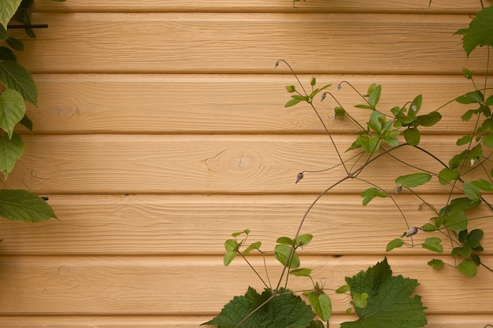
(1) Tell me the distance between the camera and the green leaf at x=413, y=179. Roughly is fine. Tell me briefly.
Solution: Around 4 feet.
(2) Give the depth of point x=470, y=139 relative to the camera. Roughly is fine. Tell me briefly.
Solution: Roughly 4 feet.
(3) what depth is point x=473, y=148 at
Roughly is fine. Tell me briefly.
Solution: Maybe 4 feet.
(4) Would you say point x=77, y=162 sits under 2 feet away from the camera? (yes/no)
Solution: no
